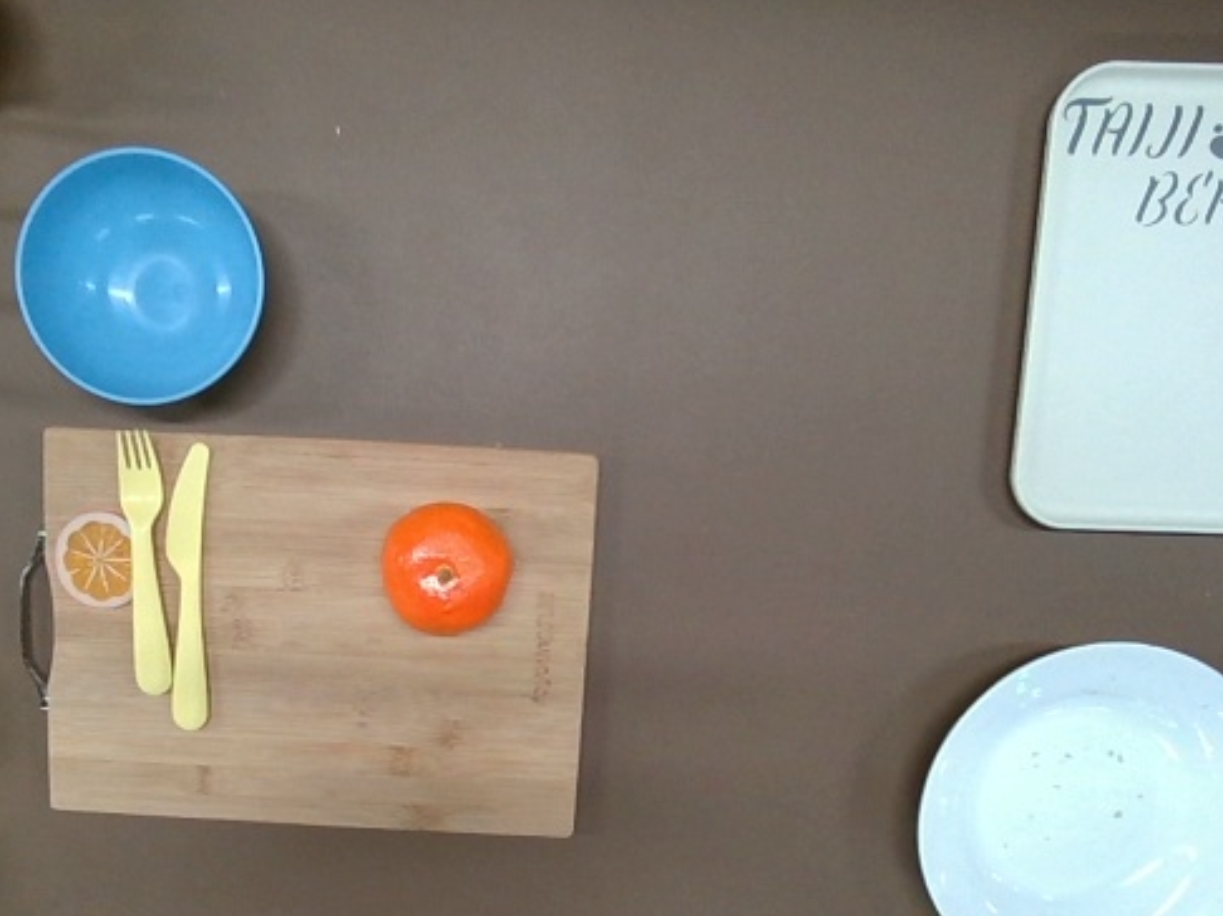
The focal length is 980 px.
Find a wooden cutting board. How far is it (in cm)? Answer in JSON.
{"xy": [323, 705], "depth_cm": 60.1}
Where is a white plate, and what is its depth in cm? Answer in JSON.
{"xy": [1111, 814], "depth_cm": 61.6}
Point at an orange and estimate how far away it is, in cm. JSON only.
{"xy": [446, 569], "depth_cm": 53.3}
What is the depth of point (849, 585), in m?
0.60
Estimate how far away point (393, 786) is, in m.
0.61
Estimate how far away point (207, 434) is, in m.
0.58
